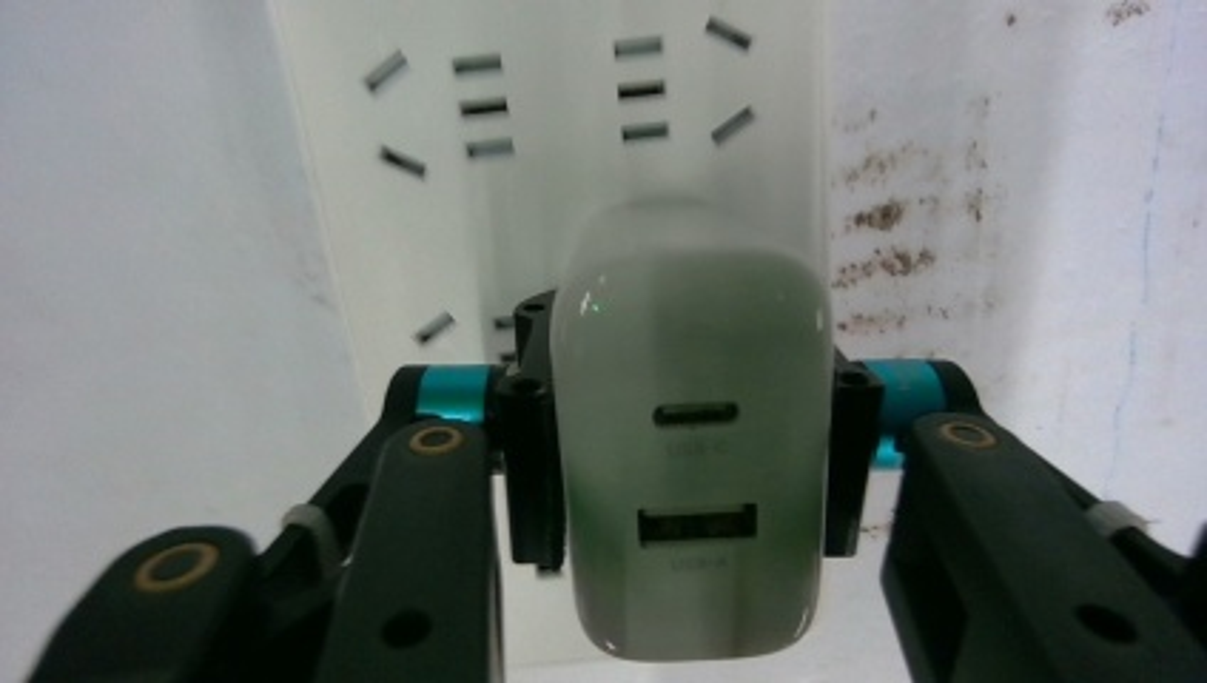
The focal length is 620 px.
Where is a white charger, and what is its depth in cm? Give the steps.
Pixel: (693, 351)
Edge pixels: (559, 429), (826, 429)
Size in pixels = 826 - 559 = 267 px
Actual size ≈ 3.1 cm
Depth = focal length × actual size / size in pixels = 620 × 3.1 / 267 = 7.2 cm
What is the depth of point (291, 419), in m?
0.14
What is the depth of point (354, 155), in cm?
10.0
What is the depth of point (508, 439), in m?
0.08
